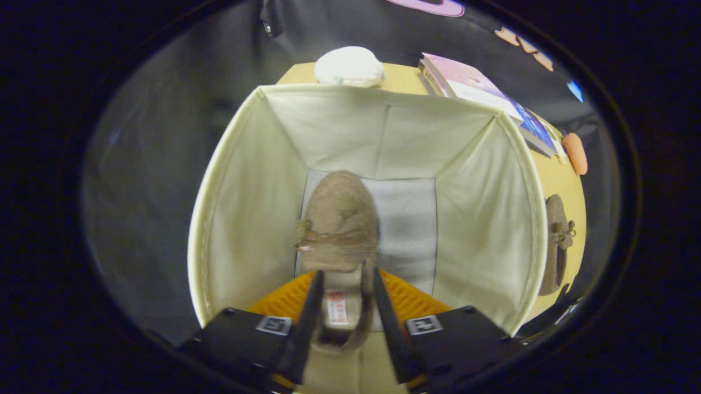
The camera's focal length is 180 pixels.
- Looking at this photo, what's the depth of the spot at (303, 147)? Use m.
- roughly 0.182 meters
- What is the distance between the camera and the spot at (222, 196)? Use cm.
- roughly 9.2 centimeters
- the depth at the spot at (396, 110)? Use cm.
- roughly 11.7 centimeters
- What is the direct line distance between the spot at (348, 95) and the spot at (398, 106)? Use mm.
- roughly 36 millimeters
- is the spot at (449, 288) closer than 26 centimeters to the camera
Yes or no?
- yes
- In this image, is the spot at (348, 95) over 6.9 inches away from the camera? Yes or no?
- no
